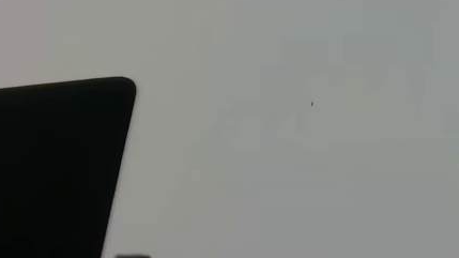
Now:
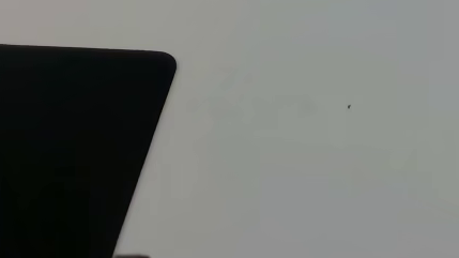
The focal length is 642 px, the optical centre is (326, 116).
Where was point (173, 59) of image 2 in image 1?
[132, 82]
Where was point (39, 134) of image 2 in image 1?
[7, 176]
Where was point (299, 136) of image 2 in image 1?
[266, 140]
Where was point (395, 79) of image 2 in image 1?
[354, 69]
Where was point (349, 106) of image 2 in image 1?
[312, 103]
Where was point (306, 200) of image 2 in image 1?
[280, 202]
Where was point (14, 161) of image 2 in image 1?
out of view
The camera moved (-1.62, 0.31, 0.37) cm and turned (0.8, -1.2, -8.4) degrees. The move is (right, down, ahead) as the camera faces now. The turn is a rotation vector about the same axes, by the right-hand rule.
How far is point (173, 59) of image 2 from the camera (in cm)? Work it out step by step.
In image 1: (132, 82)
Lens distortion: small
Without the rotation = (132, 82) rotated by (-0.8, 1.2, 8.4) degrees = (153, 64)
Parallax in x = 153 - 173 = -20 px
Pixels from centre = 153 - 326 = -173 px
Depth = (focal length × move right - pixels from centre × move ahead) / parallax = (642 × (-1.62) - (-173) × 0.37) / (-20) = (-1040.04 - (-64.01)) / (-20) = -976.03 / (-20) = 48.8 cm
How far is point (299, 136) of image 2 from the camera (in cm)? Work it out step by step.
In image 1: (266, 140)
Lens distortion: small
Without the rotation = (266, 140) rotated by (-0.8, 1.2, 8.4) degrees = (276, 141)
Parallax in x = 276 - 299 = -23 px
Pixels from centre = 276 - 326 = -50 px
Depth = (focal length × move right - pixels from centre × move ahead) / parallax = (642 × (-1.62) - (-50) × 0.37) / (-23) = (-1040.04 - (-18.5)) / (-23) = -1021.54 / (-23) = 44.4 cm
